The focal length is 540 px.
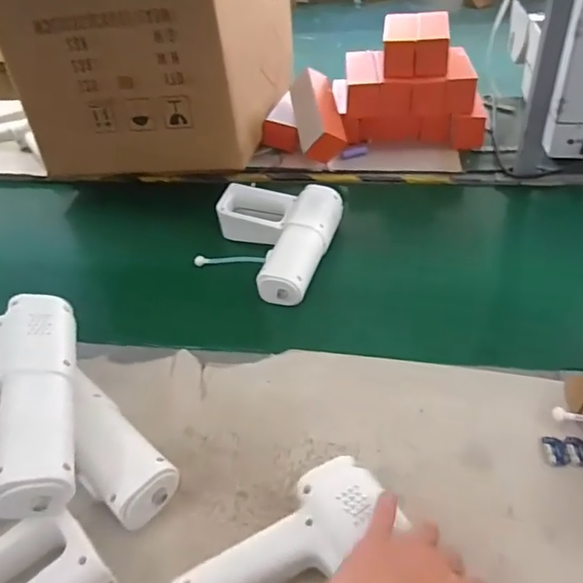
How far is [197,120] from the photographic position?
848 millimetres

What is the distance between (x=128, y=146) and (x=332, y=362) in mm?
562

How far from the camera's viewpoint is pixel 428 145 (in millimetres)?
987

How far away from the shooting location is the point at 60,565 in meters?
0.451

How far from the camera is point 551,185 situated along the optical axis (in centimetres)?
87.2

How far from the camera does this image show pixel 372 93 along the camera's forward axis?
3.102ft

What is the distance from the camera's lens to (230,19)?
79.6cm

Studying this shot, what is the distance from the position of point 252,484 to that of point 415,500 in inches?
6.14

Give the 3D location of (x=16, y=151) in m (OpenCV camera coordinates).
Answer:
(-0.591, -0.304, 1.145)

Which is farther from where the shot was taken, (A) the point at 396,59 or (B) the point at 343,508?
(A) the point at 396,59

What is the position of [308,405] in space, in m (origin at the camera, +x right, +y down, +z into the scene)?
(0.018, 0.118, 0.584)

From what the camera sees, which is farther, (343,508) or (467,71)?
(467,71)

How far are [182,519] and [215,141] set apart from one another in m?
0.571

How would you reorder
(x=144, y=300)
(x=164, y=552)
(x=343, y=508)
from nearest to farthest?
(x=343, y=508) < (x=164, y=552) < (x=144, y=300)

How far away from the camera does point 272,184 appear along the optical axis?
95.1cm

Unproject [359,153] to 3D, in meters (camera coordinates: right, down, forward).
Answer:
(0.127, -0.258, 0.977)

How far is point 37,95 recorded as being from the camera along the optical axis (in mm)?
858

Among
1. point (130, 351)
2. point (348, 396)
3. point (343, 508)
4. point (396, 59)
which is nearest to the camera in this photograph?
point (343, 508)

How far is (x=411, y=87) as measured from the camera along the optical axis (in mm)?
929

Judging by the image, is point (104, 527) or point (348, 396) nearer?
point (104, 527)

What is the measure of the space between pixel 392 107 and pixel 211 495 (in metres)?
0.720

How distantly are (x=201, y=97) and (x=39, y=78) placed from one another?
10.43 inches

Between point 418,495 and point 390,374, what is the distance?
0.399ft
